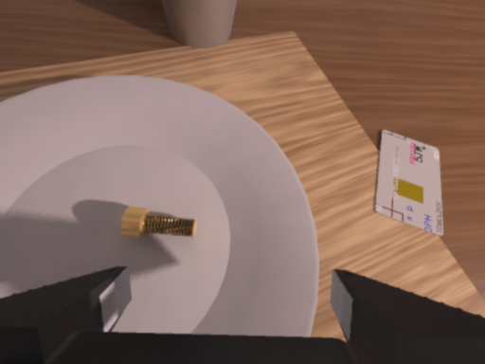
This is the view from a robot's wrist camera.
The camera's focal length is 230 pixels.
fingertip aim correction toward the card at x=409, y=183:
right by 5.6 inches, up by 1.2 inches
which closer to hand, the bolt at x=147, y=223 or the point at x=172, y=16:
the bolt at x=147, y=223
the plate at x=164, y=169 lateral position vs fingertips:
left by 2.1 inches
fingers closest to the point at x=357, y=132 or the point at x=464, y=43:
the point at x=357, y=132
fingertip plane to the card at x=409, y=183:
3.9 inches
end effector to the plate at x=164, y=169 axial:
2.7 inches
